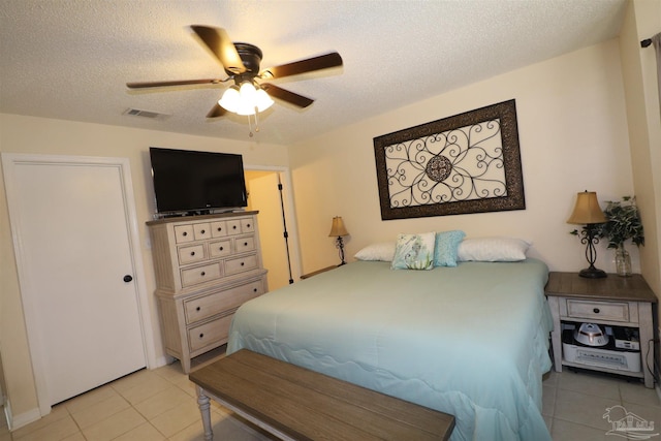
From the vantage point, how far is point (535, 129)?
266cm

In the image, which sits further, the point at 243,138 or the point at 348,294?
the point at 243,138

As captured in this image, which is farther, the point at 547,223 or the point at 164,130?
the point at 164,130

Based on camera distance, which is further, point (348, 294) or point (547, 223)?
point (547, 223)

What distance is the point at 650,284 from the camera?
2.04 meters

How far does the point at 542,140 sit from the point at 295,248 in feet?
10.8

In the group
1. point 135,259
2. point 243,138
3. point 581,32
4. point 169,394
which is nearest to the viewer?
point 581,32

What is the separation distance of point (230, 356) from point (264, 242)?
307cm

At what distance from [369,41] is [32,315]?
3309 millimetres

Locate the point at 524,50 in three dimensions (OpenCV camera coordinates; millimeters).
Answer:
(1476, -1299, 2322)

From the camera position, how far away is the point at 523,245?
2.62 metres

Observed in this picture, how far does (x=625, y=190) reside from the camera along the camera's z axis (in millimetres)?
2334

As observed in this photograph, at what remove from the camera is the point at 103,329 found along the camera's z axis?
285 centimetres

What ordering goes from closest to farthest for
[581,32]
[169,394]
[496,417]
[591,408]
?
1. [496,417]
2. [591,408]
3. [581,32]
4. [169,394]

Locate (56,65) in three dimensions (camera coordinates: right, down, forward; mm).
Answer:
(-1675, -947, 1861)

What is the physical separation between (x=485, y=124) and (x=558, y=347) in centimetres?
195

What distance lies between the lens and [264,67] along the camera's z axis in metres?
2.20

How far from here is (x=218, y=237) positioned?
327cm

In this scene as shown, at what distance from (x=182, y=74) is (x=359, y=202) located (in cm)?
238

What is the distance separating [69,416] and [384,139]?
12.6ft

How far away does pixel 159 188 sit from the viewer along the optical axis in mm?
3018

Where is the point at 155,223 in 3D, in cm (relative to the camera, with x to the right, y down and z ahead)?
(-173, 3, 300)

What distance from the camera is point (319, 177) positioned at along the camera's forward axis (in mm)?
4258
